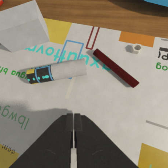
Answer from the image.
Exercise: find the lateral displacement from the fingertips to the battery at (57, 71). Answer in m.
Left: 0.017 meters

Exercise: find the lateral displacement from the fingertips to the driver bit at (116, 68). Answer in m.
Right: 0.045 meters

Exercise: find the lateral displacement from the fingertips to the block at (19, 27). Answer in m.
Left: 0.059 meters

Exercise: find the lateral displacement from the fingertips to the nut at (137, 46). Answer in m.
Right: 0.073 meters

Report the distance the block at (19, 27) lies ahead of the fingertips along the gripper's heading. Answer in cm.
3.5 centimeters

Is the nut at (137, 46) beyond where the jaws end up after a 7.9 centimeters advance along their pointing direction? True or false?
False

